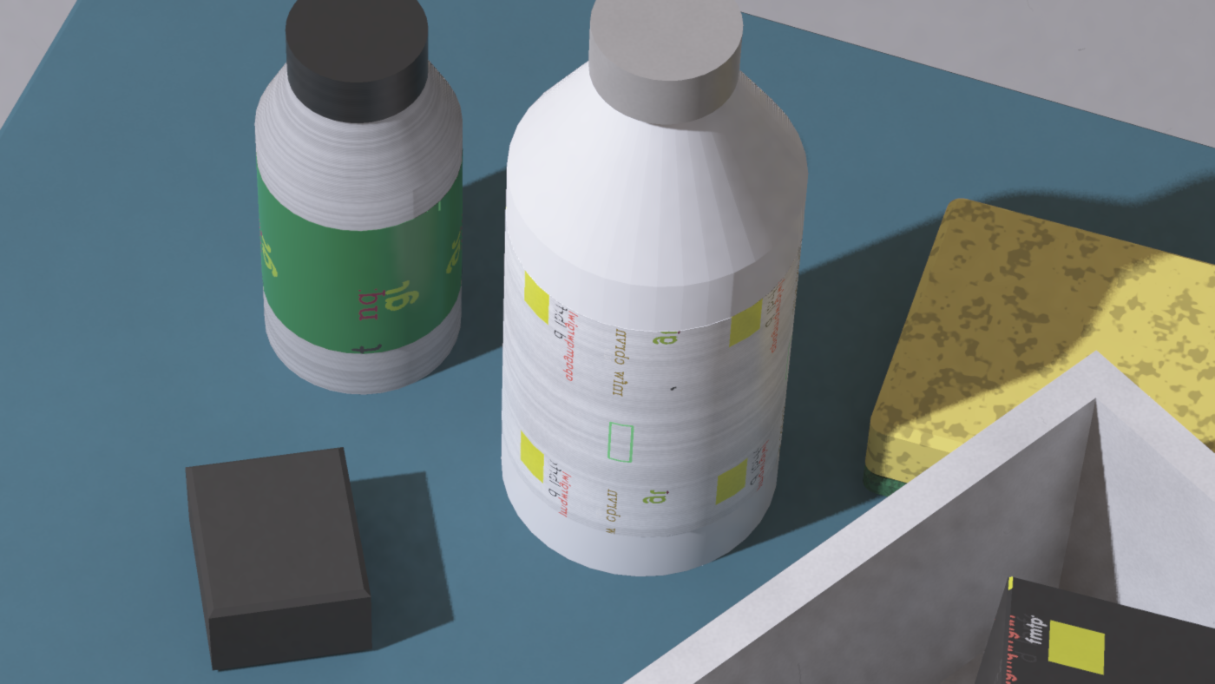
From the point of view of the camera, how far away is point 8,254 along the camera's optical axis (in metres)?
1.007

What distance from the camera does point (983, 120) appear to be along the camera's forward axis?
1.041m

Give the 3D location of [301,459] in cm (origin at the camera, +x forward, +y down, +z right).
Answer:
(94.7, 2.5, -6.6)

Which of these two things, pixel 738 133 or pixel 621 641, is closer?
pixel 738 133

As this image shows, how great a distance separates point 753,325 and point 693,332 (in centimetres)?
1.5

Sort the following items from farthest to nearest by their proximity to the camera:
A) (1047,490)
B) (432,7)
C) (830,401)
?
(432,7) > (830,401) > (1047,490)

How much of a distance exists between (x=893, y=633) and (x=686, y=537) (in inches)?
2.51

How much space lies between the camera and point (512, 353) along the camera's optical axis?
0.928 m

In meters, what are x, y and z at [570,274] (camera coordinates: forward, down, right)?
(0.884, -0.014, -0.007)

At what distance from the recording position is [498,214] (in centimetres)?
101.9

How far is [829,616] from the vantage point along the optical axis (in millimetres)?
876

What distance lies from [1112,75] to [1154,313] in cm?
129.2

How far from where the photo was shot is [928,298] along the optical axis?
3.202 feet

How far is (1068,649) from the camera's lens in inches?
33.43

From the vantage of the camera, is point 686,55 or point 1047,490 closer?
point 686,55

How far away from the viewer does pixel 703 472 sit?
932 millimetres

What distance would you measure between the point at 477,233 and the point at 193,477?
10.8 centimetres
